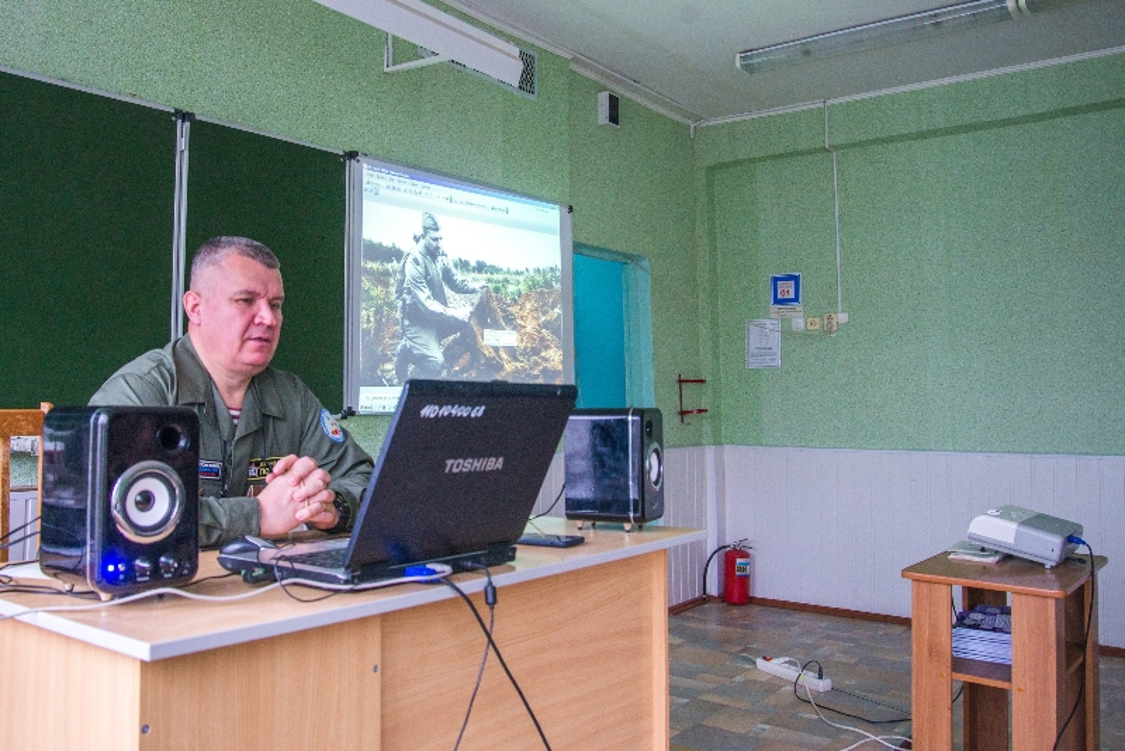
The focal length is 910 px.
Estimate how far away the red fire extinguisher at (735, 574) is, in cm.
544.1
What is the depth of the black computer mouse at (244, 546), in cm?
145.8
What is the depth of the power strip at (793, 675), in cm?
402.1
